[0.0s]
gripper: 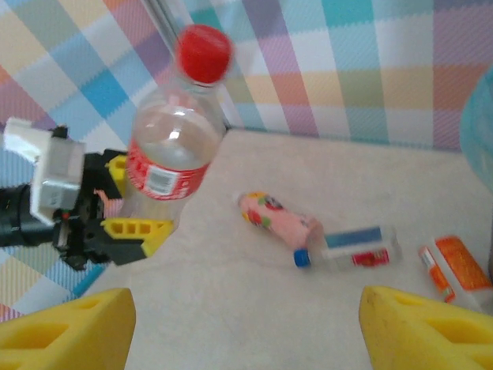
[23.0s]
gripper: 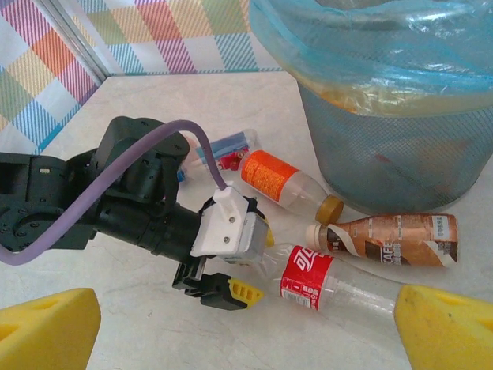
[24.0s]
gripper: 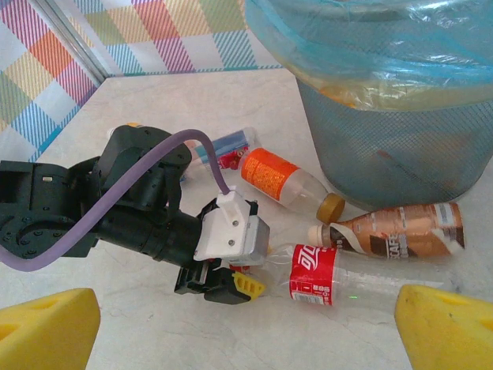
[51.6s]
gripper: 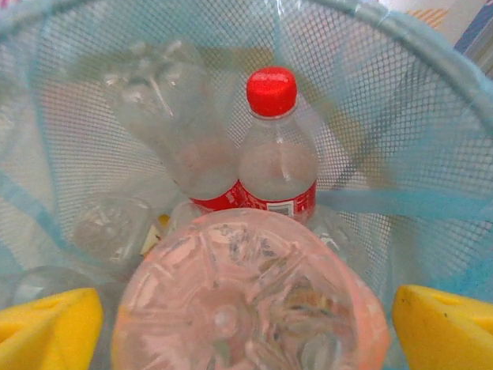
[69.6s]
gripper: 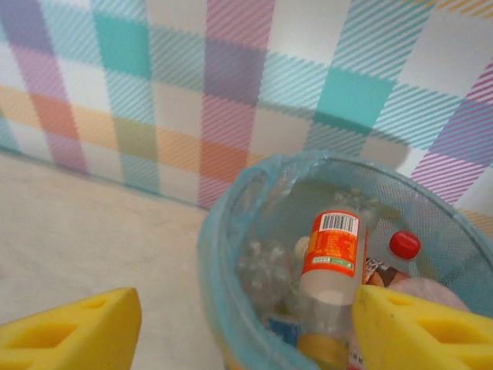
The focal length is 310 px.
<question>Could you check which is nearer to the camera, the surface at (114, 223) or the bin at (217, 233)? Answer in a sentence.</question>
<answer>Between the surface at (114, 223) and the bin at (217, 233), the lens is nearest to the bin at (217, 233).</answer>
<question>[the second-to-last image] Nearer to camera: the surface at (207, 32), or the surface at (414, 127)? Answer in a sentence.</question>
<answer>Comparing how far the surface at (207, 32) and the surface at (414, 127) are from the camera, the nearer is the surface at (414, 127).</answer>
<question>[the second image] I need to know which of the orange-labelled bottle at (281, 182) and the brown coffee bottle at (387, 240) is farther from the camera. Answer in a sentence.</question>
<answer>Of the two, the orange-labelled bottle at (281, 182) and the brown coffee bottle at (387, 240), the farther is the orange-labelled bottle.</answer>
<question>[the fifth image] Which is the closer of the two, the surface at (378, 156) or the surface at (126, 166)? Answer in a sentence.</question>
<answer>For the surface at (378, 156) versus the surface at (126, 166), closer to the camera is the surface at (378, 156).</answer>
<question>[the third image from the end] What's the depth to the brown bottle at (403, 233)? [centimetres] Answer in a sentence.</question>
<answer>The brown bottle at (403, 233) lies at roughly 33.1 centimeters from the camera.</answer>
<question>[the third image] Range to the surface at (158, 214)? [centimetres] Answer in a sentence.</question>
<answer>The depth of the surface at (158, 214) is 28.9 centimeters.</answer>
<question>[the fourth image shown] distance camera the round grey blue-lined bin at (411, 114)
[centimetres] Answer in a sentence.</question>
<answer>The estimated depth of the round grey blue-lined bin at (411, 114) from the camera is 15.3 centimeters.</answer>
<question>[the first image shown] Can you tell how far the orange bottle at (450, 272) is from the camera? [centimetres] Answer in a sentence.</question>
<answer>Relative to the camera, the orange bottle at (450, 272) sits at a depth of 39.4 centimeters.</answer>
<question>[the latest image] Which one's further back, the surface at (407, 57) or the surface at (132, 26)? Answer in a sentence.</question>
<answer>Comparing the surface at (407, 57) with the surface at (132, 26), the object at greater depth is the surface at (132, 26).</answer>
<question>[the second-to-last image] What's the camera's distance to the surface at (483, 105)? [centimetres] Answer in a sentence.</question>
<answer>The surface at (483, 105) has a depth from the camera of 12.4 centimeters.</answer>
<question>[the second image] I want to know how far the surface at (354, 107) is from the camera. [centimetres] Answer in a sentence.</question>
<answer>The surface at (354, 107) is at a depth of 25.2 centimeters.</answer>
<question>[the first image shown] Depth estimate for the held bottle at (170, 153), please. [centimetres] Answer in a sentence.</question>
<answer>The distance from the camera to the held bottle at (170, 153) is 20.4 centimeters.</answer>
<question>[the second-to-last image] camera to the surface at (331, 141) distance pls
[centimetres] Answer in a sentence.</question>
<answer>The camera's distance to the surface at (331, 141) comes out to 21.4 centimeters.</answer>
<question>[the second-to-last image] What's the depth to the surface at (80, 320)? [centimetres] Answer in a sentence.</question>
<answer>The camera is separated from the surface at (80, 320) by 8.2 centimeters.</answer>
